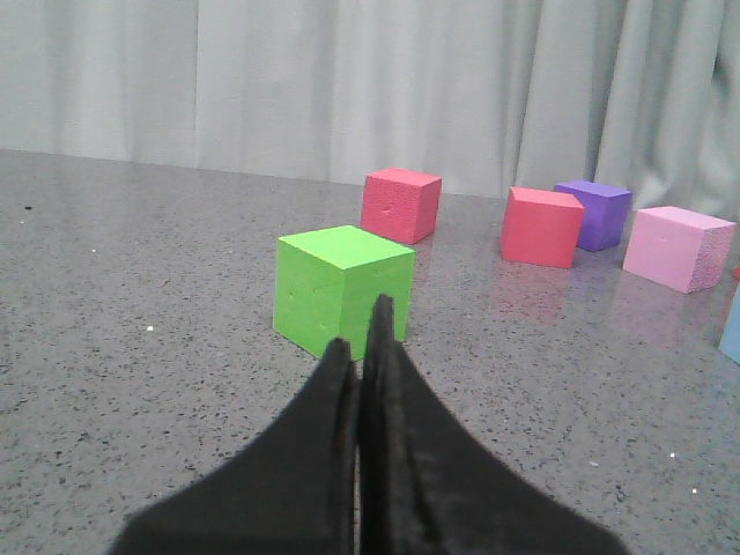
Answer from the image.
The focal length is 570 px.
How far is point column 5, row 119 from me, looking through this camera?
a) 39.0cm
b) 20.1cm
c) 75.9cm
c
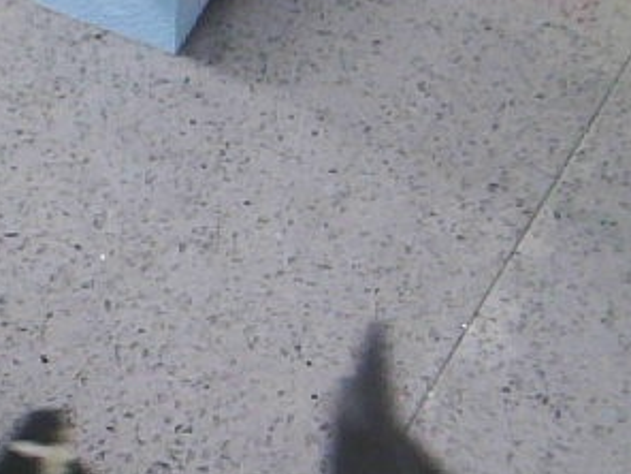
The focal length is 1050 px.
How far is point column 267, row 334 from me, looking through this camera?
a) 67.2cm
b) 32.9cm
b
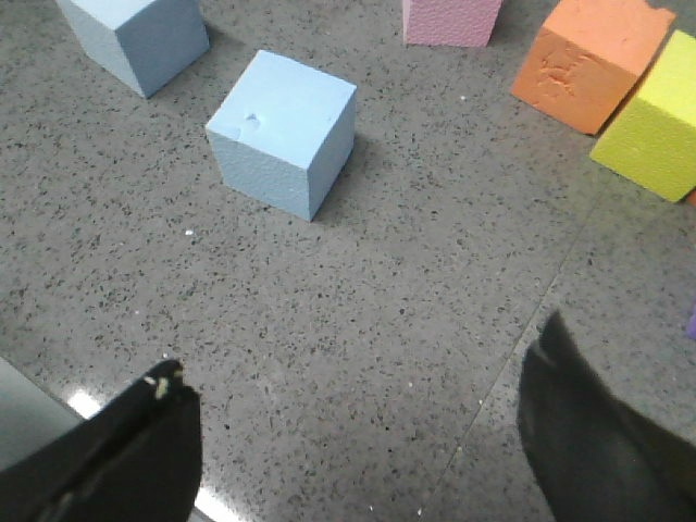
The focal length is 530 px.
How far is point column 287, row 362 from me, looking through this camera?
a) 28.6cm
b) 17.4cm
a
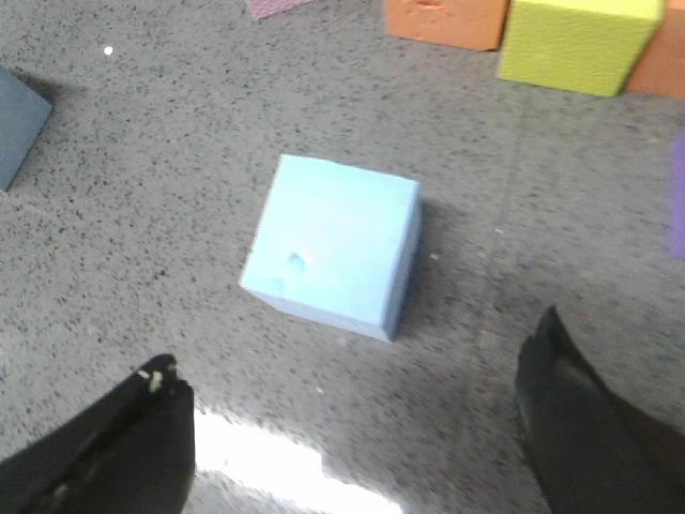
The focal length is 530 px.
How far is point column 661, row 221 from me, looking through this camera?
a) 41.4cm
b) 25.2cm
b
